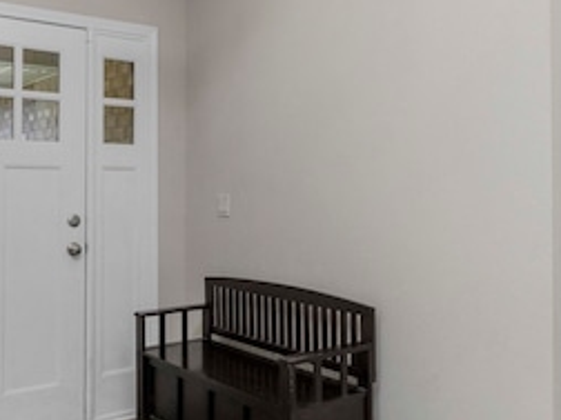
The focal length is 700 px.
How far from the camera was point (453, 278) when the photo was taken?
2.38 m

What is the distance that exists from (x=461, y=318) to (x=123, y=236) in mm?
2019

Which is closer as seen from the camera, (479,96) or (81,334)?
(479,96)

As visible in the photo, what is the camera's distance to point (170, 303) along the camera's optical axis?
3.98 metres

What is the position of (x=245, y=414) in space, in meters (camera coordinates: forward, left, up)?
(2.69, 0.13, -0.76)

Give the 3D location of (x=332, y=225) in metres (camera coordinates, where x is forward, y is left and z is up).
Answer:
(2.93, -0.22, -0.06)

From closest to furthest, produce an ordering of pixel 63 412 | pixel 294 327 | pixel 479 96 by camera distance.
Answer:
pixel 479 96 → pixel 294 327 → pixel 63 412

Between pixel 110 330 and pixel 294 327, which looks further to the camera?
pixel 110 330

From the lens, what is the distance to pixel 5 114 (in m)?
3.38

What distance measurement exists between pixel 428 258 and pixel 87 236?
74.7 inches

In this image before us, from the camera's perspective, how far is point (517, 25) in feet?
6.86

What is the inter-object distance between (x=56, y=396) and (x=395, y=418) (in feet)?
5.86

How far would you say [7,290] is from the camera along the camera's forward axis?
135 inches

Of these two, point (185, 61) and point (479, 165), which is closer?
point (479, 165)

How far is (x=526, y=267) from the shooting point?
2.12m

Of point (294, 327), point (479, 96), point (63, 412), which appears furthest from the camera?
point (63, 412)

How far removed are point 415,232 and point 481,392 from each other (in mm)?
579

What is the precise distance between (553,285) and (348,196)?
3.28 feet

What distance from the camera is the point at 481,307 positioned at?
7.48 feet

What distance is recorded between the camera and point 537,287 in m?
2.08

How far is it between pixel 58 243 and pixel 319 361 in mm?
1657

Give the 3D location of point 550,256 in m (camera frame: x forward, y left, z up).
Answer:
(2.03, -0.79, -0.13)

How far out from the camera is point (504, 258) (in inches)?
86.1
